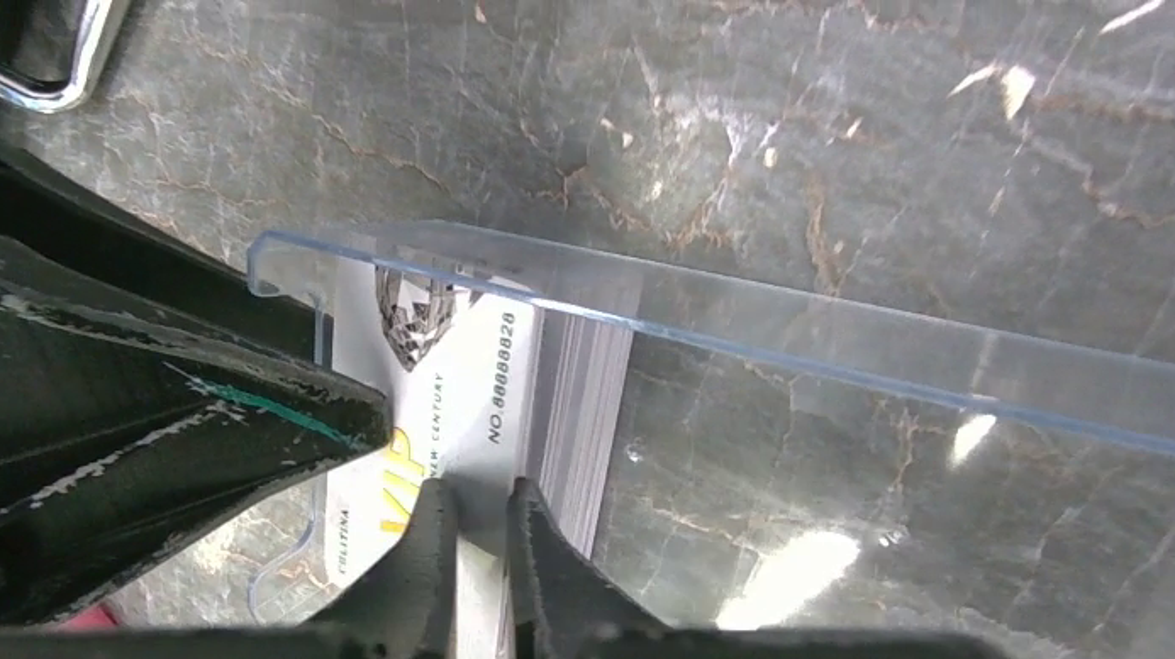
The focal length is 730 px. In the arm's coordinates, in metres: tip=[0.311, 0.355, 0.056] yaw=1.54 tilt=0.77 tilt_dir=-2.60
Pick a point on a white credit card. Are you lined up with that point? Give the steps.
White credit card: pixel (455, 334)
Going straight down, the gripper lands at: (575, 434)
Offset right in the picture ≈ -0.004 m
Offset up in the picture ≈ 0.033 m
Picture right, in the arm's axes = (cos(yaw), sin(yaw)) = (cos(1.54), sin(1.54)) = (0.031, 1.000)
Picture up, in the arm's axes = (-sin(yaw), cos(yaw)) = (-1.000, 0.031)
Move = offset right × picture right + offset up × picture up = -0.004 × (0.031, 1.000) + 0.033 × (-1.000, 0.031) = (-0.033, -0.003) m
Goal = tip + move = (0.311, 0.355) + (-0.033, -0.003) = (0.278, 0.352) m
Distance to move = √((-0.033)² + (-0.003)²) = 0.033 m
Lined up (within 0.02 m)? 0.033 ≥ 0.02, so no
